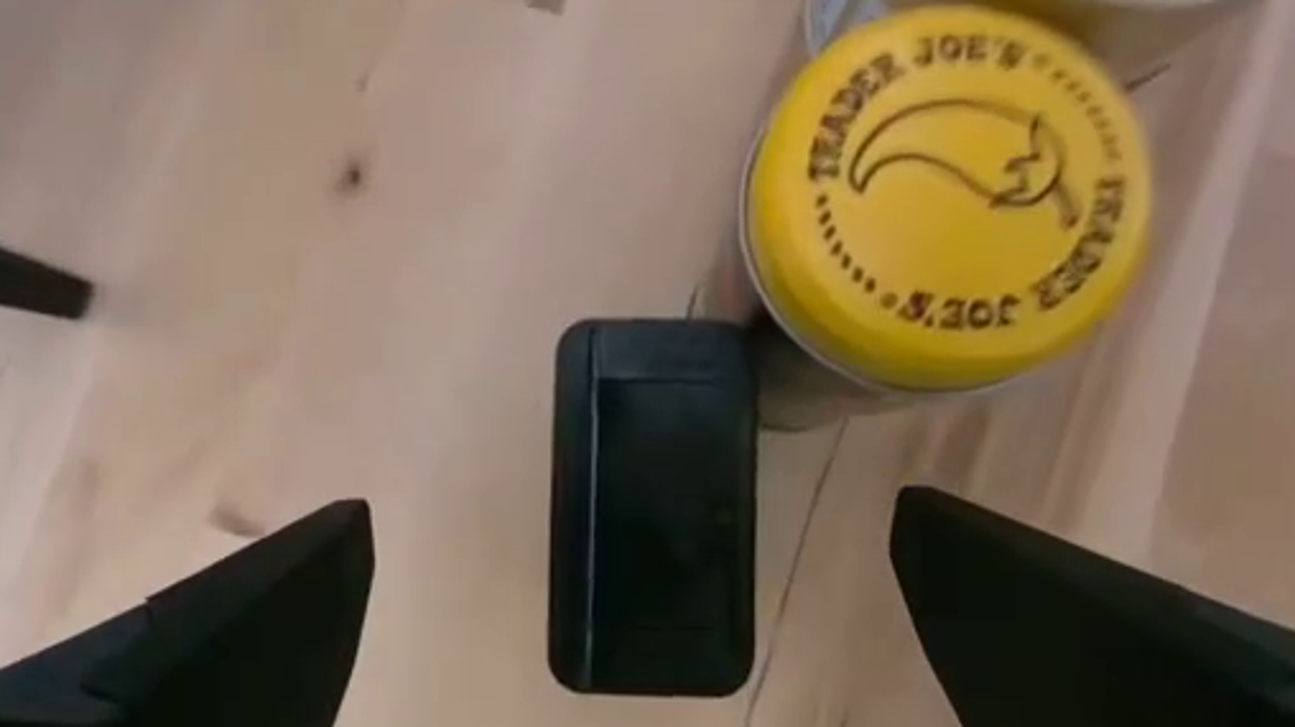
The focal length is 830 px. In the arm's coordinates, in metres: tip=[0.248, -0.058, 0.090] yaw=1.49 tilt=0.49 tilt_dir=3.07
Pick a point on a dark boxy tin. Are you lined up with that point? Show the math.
Dark boxy tin: pixel (653, 511)
Where the gripper would land: (625, 533)
Gap right in the image ~ 0.005 m
Gap up in the image ~ 0.003 m
Image right, in the arm's axes = (cos(yaw), sin(yaw)) = (cos(1.49), sin(1.49)) = (0.081, 0.997)
Image up, in the arm's axes = (-sin(yaw), cos(yaw)) = (-0.997, 0.081)
Move = gap right * image right + gap up * image up = 0.005 * (0.081, 0.997) + 0.003 * (-0.997, 0.081) = (-0.003, 0.005) m
New position = tip + move = (0.248, -0.058) + (-0.003, 0.005) = (0.245, -0.053) m
Distance to move = sqrt((-0.003)**2 + 0.005**2) = 0.006 m
Lined up (within 0.02 m)? 0.006 < 0.02, so yes
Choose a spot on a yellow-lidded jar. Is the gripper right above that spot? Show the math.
Yellow-lidded jar: pixel (952, 192)
Where the gripper would land: (625, 533)
Gap right in the image ~ 0.038 m
Gap up in the image ~ 0.041 m
Image right, in the arm's axes = (cos(yaw), sin(yaw)) = (cos(1.49), sin(1.49)) = (0.081, 0.997)
Image up, in the arm's axes = (-sin(yaw), cos(yaw)) = (-0.997, 0.081)
Move = gap right * image right + gap up * image up = 0.038 * (0.081, 0.997) + 0.041 * (-0.997, 0.081) = (-0.038, 0.041) m
New position = tip + move = (0.248, -0.058) + (-0.038, 0.041) = (0.210, -0.017) m
Distance to move = sqrt((-0.038)**2 + 0.041**2) = 0.056 m
Lined up (within 0.02 m)? 0.056 >= 0.02, so no
